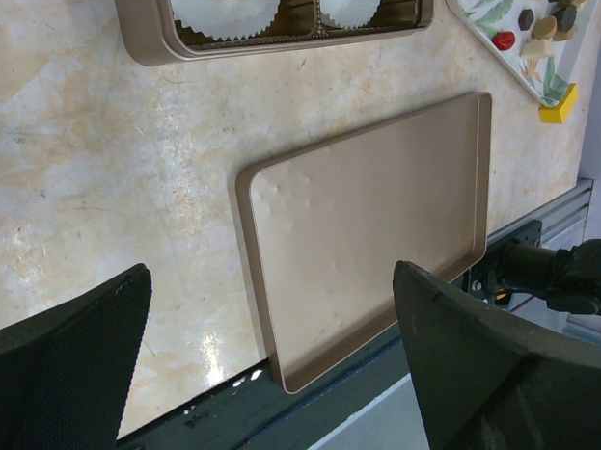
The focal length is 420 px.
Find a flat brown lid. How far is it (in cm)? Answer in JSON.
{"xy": [368, 229], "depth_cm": 38.9}
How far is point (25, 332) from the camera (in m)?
0.085
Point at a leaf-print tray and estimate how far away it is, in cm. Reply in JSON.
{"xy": [484, 9], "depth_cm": 41.5}
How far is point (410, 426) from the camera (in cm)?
52.3
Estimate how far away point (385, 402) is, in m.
0.472
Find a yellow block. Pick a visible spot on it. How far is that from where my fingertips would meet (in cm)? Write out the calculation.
Where the fingertips would meet: pixel (272, 273), depth ≈ 14.9 cm
Yellow block: pixel (560, 105), depth ≈ 53.3 cm
Forward = object depth - fingertip depth = 53.3 - 14.9 = 38.4 cm
Right of the fingertips ≈ 37.3 cm
Down from the fingertips ≈ -16.6 cm
Straight-line distance = √(forward² + right² + down²) = √(38.4² + 37.3² + (-16.6)²) = 56.0 cm
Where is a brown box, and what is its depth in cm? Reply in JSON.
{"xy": [147, 47], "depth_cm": 21.0}
